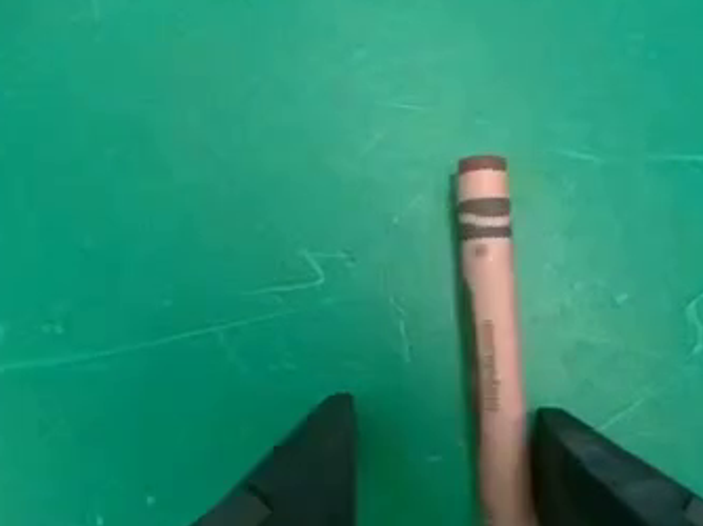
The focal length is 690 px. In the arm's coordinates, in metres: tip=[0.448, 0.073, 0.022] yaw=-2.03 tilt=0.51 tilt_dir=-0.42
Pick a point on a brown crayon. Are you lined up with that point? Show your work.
Brown crayon: at (485, 301)
Where the gripper would land: (446, 439)
Offset right in the picture ≈ 0.005 m
Offset up in the picture ≈ 0.021 m
Picture right, in the arm's axes = (cos(yaw), sin(yaw)) = (cos(-2.03), sin(-2.03)) = (-0.443, -0.896)
Picture up, in the arm's axes = (-sin(yaw), cos(yaw)) = (0.896, -0.443)
Move = offset right × picture right + offset up × picture up = 0.005 × (-0.443, -0.896) + 0.021 × (0.896, -0.443) = (0.017, -0.014) m
Goal = tip + move = (0.448, 0.073) + (0.017, -0.014) = (0.465, 0.059) m
Distance to move = √(0.017² + (-0.014)²) = 0.022 m
Lined up (within 0.02 m)? 0.022 ≥ 0.02, so no
